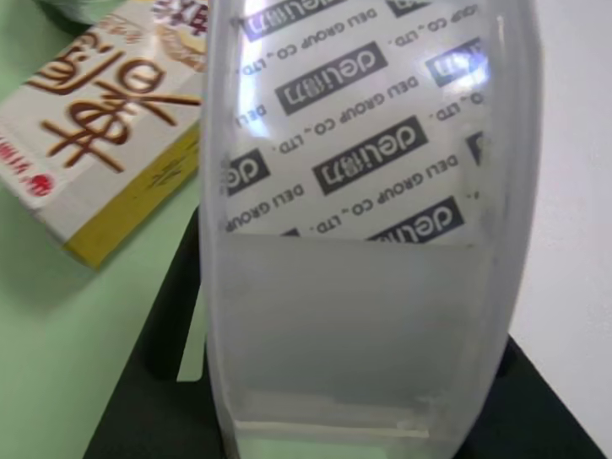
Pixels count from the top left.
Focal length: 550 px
Which is the more faraway one, the spot at (416, 220) or the spot at (73, 231)?
Answer:
The spot at (73, 231)
distance from camera to the spot at (528, 208)?
Answer:
Approx. 0.07 m
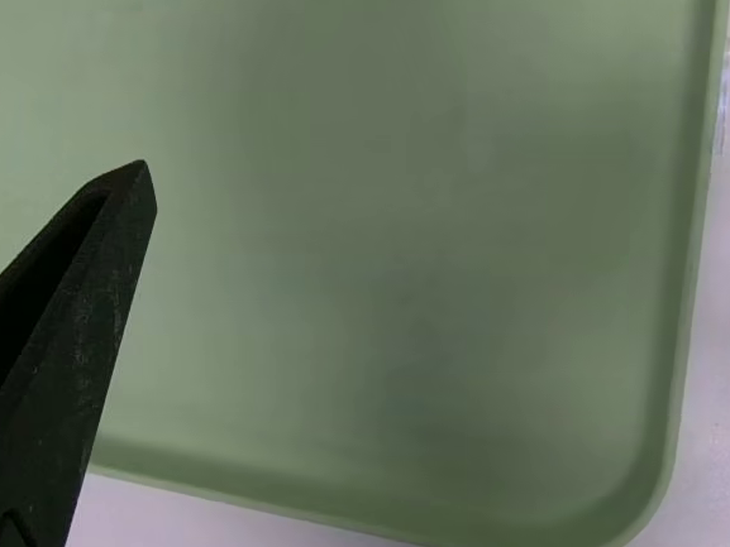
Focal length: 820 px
Which is the more faraway one, the spot at (729, 365) or the spot at (13, 110)?
Answer:
The spot at (13, 110)
distance from camera to the spot at (117, 10)?
Answer:
Approx. 0.25 m
